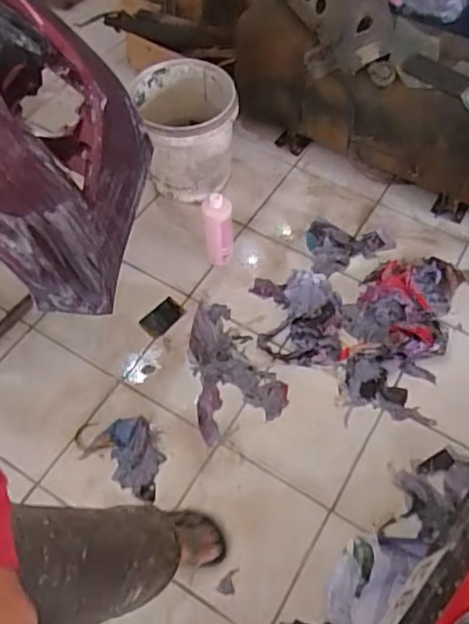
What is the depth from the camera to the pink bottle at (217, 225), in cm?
157.4
